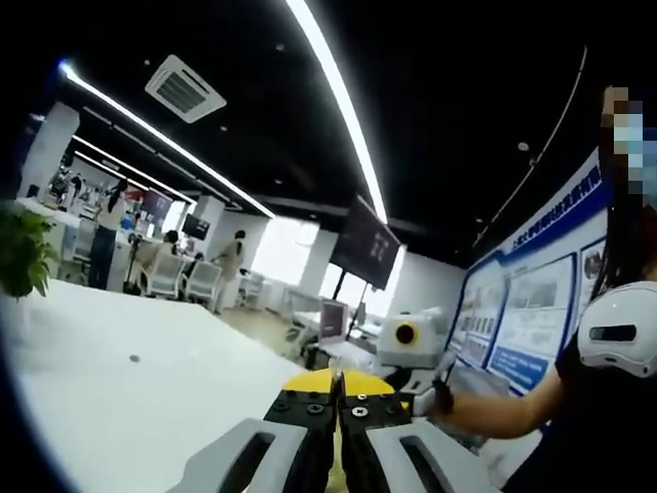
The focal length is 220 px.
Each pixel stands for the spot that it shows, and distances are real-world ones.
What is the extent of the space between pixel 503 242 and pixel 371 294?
296.6 centimetres

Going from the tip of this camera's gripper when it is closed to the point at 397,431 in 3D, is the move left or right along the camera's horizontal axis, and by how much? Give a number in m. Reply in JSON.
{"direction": "right", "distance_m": 0.020}

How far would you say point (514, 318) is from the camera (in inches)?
62.69

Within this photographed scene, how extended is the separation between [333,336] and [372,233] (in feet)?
1.958

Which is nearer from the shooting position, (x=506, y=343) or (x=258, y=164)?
(x=506, y=343)

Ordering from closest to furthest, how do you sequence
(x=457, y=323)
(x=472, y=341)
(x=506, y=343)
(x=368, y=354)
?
(x=368, y=354) → (x=506, y=343) → (x=472, y=341) → (x=457, y=323)

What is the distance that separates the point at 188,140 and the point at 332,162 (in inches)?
99.98

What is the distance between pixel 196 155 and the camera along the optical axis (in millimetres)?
2996

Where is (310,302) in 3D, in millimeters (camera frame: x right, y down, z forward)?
(-627, 730, 4663)

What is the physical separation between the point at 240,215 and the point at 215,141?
3686 millimetres

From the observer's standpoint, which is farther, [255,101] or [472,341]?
[472,341]

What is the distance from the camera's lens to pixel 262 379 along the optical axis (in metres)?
0.687

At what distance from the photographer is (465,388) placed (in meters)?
1.043

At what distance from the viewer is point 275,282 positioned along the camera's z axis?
17.027 ft

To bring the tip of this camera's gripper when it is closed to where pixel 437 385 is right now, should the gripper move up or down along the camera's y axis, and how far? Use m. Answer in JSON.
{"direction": "down", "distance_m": 0.079}

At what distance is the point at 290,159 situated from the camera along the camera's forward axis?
288.6 cm

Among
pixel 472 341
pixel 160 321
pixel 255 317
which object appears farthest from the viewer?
pixel 255 317

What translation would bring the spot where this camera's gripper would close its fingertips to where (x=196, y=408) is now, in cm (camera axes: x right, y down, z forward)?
(-35.5, 29.8, 24.7)

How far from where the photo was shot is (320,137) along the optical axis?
222.4 cm

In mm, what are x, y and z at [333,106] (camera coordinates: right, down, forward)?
(-61, -1570, 1669)

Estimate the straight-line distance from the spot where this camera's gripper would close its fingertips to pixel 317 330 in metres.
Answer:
2.283

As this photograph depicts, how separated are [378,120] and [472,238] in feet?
9.494

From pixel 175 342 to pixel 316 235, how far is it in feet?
16.598

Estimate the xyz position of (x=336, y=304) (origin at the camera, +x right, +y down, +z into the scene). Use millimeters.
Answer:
(-18, 201, 1216)

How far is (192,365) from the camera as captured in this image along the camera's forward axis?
1.807 ft

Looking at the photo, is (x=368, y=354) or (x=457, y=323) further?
(x=457, y=323)

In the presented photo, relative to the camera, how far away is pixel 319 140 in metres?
2.289
